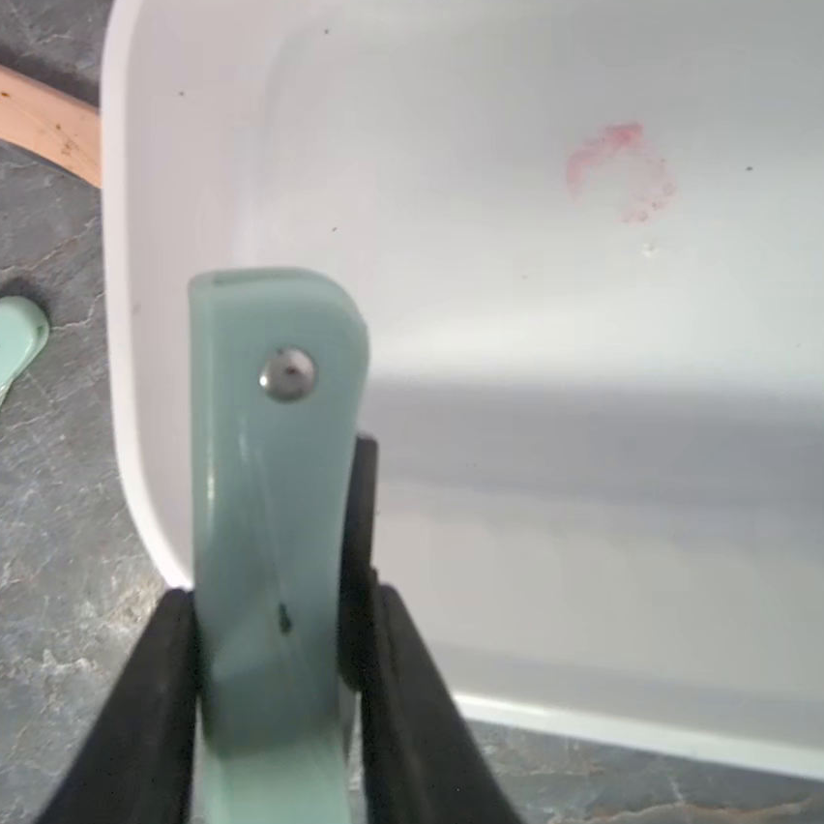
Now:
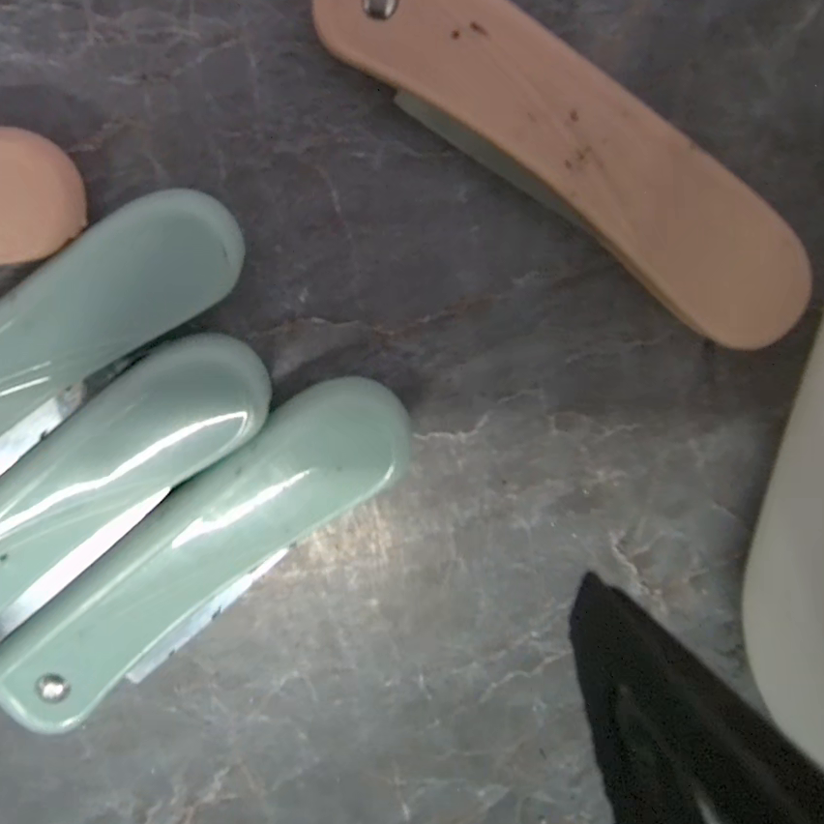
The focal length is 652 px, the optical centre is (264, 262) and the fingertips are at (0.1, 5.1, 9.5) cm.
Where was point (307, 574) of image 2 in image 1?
[23, 425]
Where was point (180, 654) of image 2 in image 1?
out of view
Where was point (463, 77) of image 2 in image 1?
[6, 121]
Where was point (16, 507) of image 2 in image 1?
out of view
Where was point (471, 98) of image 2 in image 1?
[12, 130]
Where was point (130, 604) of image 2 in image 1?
out of view
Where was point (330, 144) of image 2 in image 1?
out of view
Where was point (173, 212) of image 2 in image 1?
out of view
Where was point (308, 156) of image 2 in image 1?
out of view
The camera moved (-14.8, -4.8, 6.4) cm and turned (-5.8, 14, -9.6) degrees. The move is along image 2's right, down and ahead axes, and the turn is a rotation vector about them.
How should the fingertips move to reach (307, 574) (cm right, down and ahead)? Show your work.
Same point in image 1: (23, 425)
Lens distortion: small
Corrected for the turn = (23, 425) rotated by (5.8, -14, 9.6) degrees = (-196, 312)
Parallax in x = -196 - 307 = -503 px
Pixels from centre = -196 - 264 = -460 px
Depth = (focal length × move right - pixels from centre × move ahead) / parallax = (652 × (-14.8) - (-460) × 6.4) / (-503) = (-9649.6 - (-2944)) / (-503) = -6705.6 / (-503) = 13.3 cm
Right of the camera ≈ 0.9 cm
Down from the camera ≈ 6.0 cm
From the fingertips = (right, down, depth) - fingertips = (0.9, 6.0, 13.3) - (0.1, 5.1, 9.5) = (0.8, 0.9, 3.8) cm
Would closing now pinch that exact spot? no
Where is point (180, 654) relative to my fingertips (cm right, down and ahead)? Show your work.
Same point in image 1: out of view, so can't triangulate
Estimated depth ≈ 13.6 cm
Right of the camera ≈ -1.8 cm
Down from the camera ≈ 7.6 cm
From the fingertips = (right, down, depth) - fingertips = (-1.8, 7.6, 13.6) - (0.1, 5.1, 9.5) = (-1.9, 2.5, 4.1) cm
Would closing now pinch that exact spot? no
